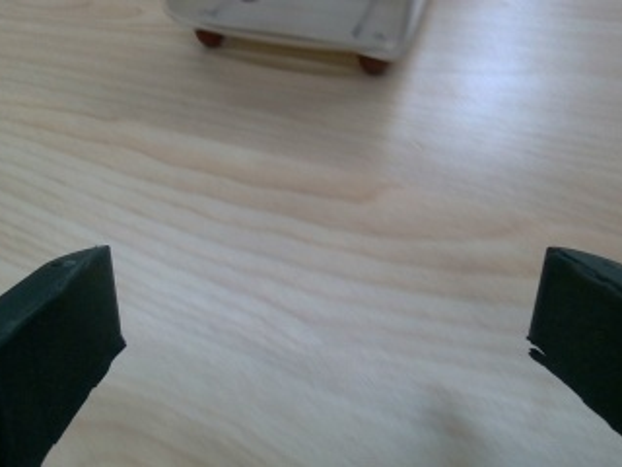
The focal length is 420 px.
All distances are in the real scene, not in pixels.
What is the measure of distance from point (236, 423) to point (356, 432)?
0.035m

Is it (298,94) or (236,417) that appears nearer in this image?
(236,417)

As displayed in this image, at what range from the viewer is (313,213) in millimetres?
165

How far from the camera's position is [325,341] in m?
0.135

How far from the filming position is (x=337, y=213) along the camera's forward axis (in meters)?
0.165

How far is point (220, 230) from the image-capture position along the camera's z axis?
0.529 feet

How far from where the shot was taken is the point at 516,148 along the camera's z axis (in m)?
0.182

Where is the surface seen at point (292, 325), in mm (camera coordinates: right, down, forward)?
(-6, 30, 138)

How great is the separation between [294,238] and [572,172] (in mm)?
114

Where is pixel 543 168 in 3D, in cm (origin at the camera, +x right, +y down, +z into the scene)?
(9.3, -2.6, 17.5)

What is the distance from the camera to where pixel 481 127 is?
19.0 centimetres

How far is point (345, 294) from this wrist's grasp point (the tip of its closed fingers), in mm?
36

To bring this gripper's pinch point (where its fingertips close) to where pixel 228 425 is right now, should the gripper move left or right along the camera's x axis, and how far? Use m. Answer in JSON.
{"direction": "left", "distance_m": 0.027}

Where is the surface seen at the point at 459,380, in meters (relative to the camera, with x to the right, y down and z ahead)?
(0.044, 0.043, 0.127)

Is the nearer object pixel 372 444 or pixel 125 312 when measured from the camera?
pixel 372 444

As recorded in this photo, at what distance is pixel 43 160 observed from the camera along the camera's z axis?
7.35 inches

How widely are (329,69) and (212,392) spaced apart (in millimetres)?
166

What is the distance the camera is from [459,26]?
0.778ft

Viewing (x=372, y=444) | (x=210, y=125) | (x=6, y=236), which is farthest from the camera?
(x=210, y=125)

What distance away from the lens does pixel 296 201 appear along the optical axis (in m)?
0.168

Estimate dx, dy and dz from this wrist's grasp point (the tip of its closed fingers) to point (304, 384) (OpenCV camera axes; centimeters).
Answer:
(-0.5, 3.9, 1.5)

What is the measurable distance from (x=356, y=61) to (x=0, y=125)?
184 millimetres

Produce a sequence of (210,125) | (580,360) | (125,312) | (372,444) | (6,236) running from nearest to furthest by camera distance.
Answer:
(580,360) → (372,444) → (125,312) → (6,236) → (210,125)

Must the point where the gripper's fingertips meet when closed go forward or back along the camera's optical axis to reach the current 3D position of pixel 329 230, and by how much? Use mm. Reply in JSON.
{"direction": "forward", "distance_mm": 47}

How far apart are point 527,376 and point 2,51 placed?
0.312 meters

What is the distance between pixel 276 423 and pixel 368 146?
0.117 meters

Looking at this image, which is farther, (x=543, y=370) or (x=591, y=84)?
(x=591, y=84)
